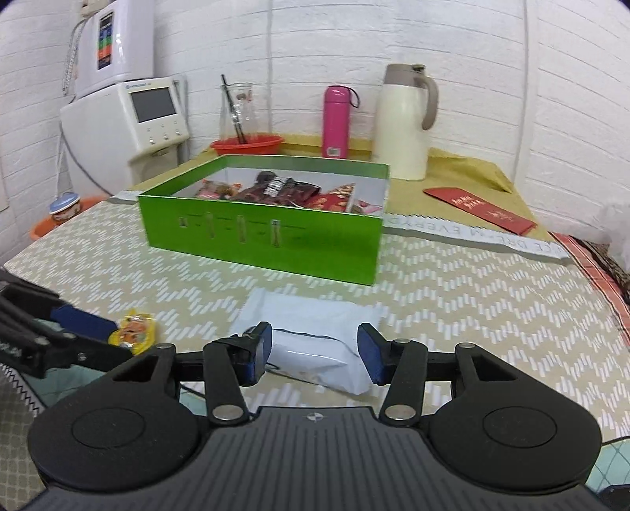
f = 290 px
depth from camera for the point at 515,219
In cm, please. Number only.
43

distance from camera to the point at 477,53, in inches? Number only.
20

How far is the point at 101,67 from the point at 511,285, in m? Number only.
1.06

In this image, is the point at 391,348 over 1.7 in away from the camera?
yep

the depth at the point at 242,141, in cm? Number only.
67

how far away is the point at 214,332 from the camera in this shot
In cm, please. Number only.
22

